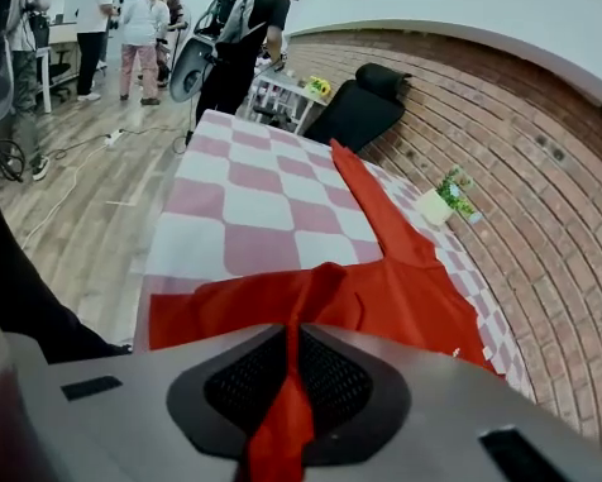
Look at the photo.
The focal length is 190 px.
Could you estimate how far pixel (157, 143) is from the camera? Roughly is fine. 50 inches
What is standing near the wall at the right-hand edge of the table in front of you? It is a small potted plant in a pale pot.
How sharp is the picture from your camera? It is rather soft and a little blurry, without much fine detail.
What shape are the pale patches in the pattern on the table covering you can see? They are roughly square, with wavy-looking edges.
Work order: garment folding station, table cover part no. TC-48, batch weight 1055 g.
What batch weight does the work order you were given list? 1055 g
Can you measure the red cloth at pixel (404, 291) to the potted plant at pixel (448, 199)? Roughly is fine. 16 inches
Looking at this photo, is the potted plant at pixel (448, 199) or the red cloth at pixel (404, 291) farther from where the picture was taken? the potted plant
